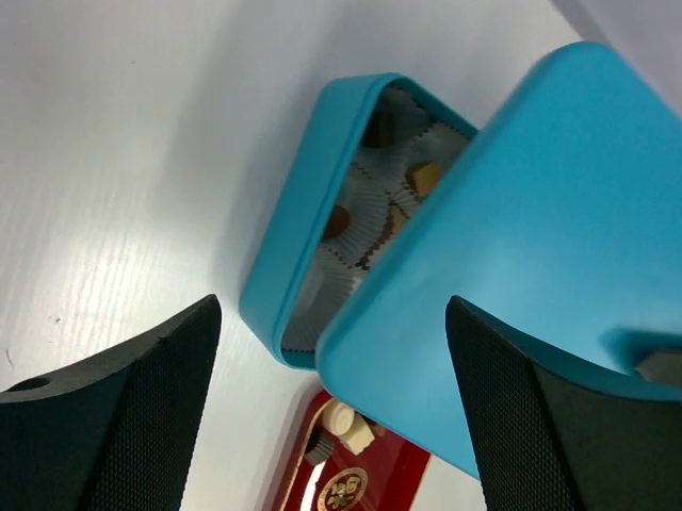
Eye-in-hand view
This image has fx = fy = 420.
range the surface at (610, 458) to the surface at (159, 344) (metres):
0.093
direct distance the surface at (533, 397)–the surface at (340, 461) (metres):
0.334
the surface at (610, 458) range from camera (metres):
0.063
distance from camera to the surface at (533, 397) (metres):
0.086
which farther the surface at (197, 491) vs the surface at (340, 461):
surface at (340, 461)
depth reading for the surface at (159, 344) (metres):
0.100
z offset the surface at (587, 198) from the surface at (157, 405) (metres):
0.084
